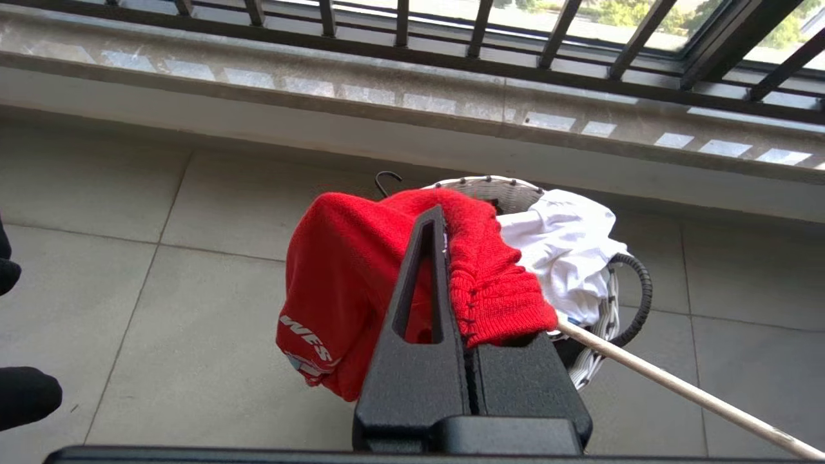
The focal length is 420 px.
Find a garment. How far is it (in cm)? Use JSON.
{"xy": [559, 231], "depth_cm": 59.6}
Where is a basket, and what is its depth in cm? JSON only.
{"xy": [511, 194], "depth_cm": 66.7}
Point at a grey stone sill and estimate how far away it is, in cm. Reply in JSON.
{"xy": [58, 44], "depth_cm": 77.0}
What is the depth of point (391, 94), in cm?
77.2
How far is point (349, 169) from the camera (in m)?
0.998
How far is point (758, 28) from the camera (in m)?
0.631
